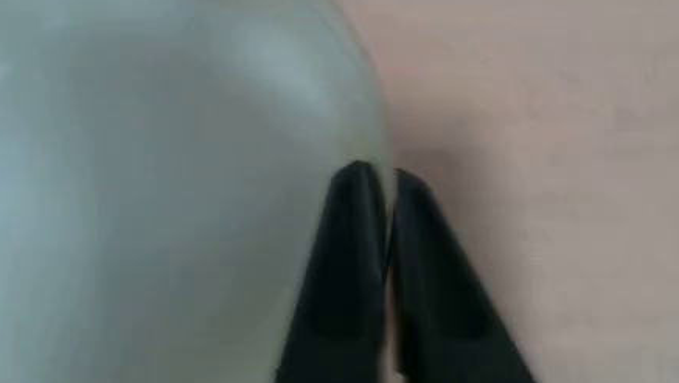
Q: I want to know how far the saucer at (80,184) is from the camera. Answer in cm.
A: ~14 cm
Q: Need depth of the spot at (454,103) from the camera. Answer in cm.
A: ~14 cm
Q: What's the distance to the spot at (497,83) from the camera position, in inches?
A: ~6 in
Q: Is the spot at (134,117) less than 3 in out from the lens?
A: nope
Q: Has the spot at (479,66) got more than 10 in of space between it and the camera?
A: nope
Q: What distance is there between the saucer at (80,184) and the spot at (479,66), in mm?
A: ~115 mm
